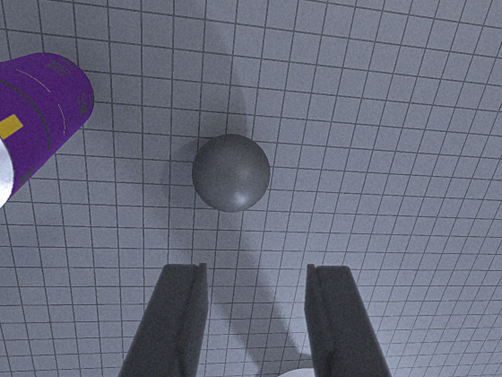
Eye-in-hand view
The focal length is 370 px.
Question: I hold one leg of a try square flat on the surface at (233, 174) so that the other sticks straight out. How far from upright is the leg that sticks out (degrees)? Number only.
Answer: 22

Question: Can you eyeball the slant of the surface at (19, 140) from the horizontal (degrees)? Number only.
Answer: 90

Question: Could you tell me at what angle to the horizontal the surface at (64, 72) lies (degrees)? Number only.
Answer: 90

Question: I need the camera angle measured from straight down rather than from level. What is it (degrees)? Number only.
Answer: 27

